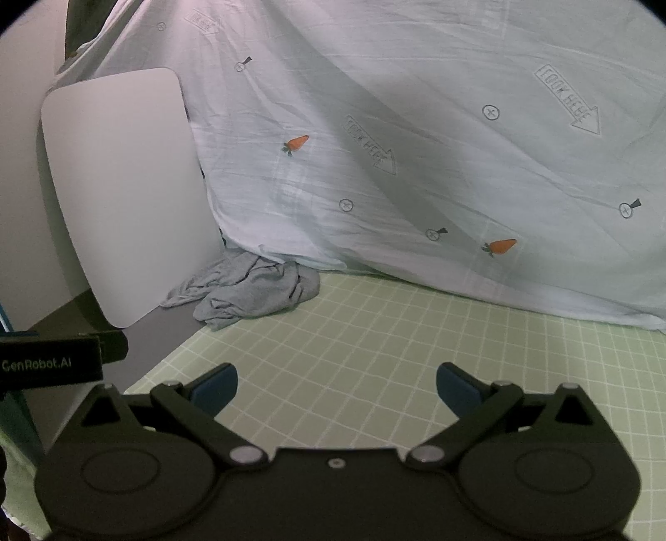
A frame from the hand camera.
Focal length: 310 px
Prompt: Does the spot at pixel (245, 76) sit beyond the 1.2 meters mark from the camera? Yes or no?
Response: no

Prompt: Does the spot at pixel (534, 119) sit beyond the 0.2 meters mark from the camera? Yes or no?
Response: yes

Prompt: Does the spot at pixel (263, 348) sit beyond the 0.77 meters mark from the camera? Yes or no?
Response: no

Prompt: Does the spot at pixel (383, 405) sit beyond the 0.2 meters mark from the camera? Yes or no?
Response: yes

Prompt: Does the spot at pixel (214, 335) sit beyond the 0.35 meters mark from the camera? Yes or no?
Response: yes

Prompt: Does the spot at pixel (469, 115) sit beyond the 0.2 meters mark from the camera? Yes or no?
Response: yes

